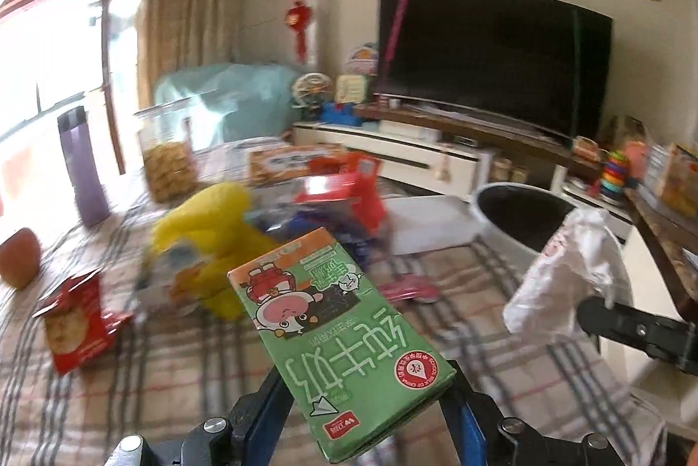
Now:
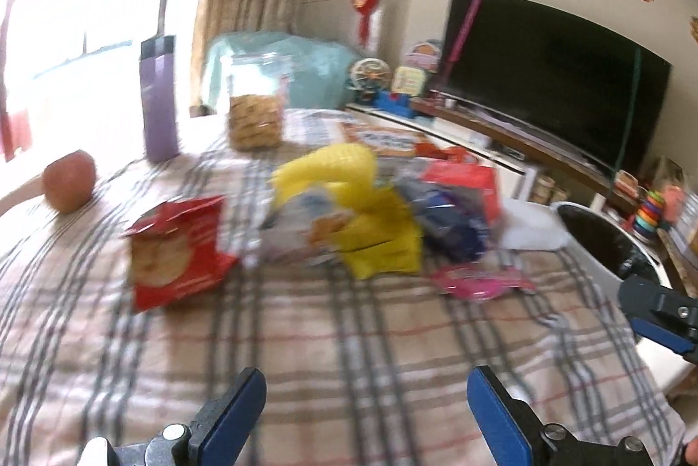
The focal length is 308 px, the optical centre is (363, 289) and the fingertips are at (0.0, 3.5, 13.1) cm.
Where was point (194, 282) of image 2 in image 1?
[91, 346]
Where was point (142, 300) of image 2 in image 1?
[60, 366]
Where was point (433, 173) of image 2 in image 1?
[305, 192]
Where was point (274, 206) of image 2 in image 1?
[146, 265]
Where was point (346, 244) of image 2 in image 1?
[203, 291]
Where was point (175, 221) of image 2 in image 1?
[70, 296]
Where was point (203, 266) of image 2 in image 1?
[95, 332]
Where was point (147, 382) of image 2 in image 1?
[70, 433]
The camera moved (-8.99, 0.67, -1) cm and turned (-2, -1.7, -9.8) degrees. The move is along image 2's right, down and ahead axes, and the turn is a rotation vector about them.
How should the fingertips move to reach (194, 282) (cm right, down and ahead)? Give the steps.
Same point in image 1: (91, 346)
Lens distortion: too large to triangulate
Depth ~ 17.1 cm
Right of the camera ~ -10.5 cm
Down from the camera ~ -0.4 cm
From the fingertips = (right, down, depth) - fingertips = (-10.5, -0.4, 17.1) - (0.0, 3.5, 13.1) = (-10.5, -3.9, 4.0) cm
Is that point where the fingertips would close? no
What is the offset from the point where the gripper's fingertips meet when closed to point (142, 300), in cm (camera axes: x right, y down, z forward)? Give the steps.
Same point in image 1: (60, 366)
Lens distortion: too large to triangulate
Depth ~ 15.4 cm
Right of the camera ~ -13.6 cm
Down from the camera ~ 0.7 cm
From the fingertips = (right, down, depth) - fingertips = (-13.6, 0.7, 15.4) - (0.0, 3.5, 13.1) = (-13.6, -2.8, 2.3) cm
Is that point where the fingertips would close? no
